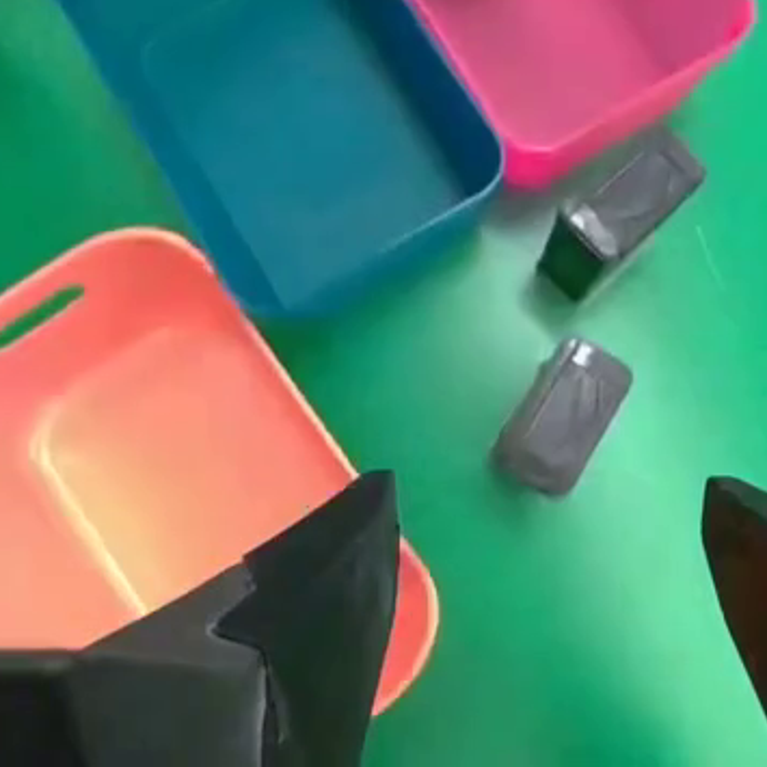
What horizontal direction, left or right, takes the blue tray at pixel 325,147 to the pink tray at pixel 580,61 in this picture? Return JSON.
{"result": "right"}
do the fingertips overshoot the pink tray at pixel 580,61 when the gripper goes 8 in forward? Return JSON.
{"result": false}
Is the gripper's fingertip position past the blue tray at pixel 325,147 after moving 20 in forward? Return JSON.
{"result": true}
